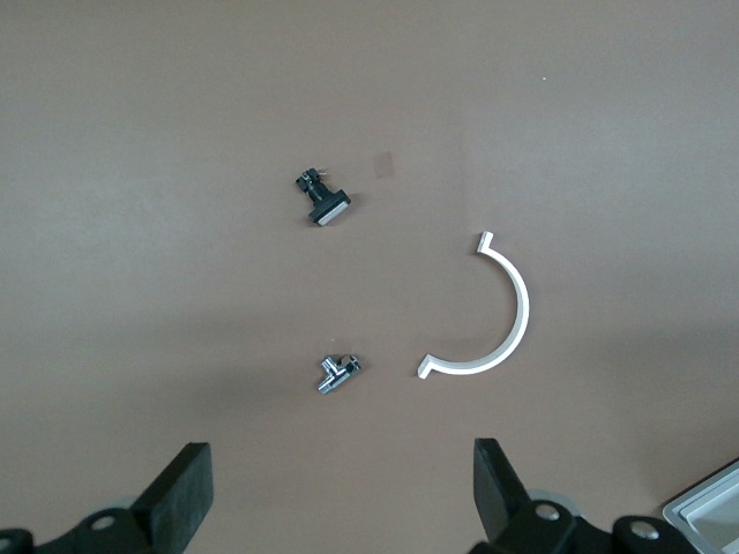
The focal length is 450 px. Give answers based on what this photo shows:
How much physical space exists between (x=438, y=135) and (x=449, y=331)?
0.239 m

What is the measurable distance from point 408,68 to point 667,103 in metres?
0.310

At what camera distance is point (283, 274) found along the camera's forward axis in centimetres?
55.6

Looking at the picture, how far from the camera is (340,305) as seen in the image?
55.8 cm

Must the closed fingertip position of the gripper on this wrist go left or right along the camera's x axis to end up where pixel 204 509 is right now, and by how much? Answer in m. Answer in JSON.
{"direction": "left", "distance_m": 0.044}

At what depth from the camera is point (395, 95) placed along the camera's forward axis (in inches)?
20.90

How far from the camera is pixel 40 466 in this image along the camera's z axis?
0.589 m

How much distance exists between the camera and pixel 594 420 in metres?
0.565

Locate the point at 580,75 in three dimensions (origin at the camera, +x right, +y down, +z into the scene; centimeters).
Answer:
(24.4, -24.3, 52.3)

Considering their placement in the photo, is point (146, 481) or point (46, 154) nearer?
point (46, 154)

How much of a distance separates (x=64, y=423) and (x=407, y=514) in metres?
0.466

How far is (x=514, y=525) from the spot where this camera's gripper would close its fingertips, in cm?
7.6

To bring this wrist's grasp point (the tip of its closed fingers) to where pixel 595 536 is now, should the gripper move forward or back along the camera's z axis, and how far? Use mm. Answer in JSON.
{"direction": "back", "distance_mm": 61}

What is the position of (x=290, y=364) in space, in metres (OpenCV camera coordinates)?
(-0.105, 0.104, 0.567)

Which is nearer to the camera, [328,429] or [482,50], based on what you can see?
[482,50]

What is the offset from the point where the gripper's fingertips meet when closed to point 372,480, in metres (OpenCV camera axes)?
(0.009, 0.197, 0.416)

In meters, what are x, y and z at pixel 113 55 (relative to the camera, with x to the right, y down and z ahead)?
(-0.312, -0.272, 0.534)

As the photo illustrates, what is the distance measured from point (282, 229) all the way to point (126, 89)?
252mm

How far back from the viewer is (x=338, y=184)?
0.543m

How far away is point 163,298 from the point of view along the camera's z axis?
1.846 feet

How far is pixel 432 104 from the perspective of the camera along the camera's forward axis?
531 mm

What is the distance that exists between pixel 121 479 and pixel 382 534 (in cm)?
35.4

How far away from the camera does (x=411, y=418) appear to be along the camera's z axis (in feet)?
1.872

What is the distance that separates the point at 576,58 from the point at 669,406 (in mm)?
444

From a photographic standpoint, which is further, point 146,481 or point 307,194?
point 146,481
